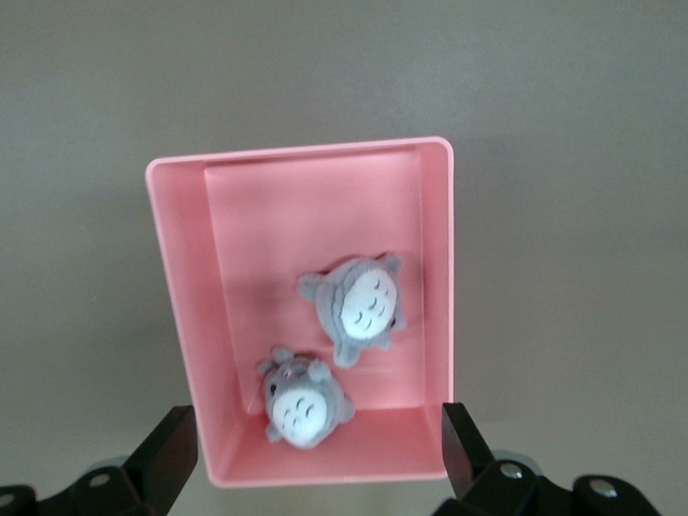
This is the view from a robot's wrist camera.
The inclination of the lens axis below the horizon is 73°.
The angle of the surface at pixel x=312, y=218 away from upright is 89°.
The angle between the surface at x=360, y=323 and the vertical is 78°.
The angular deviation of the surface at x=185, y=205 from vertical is 4°.
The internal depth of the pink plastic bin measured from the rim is 3.7 inches.
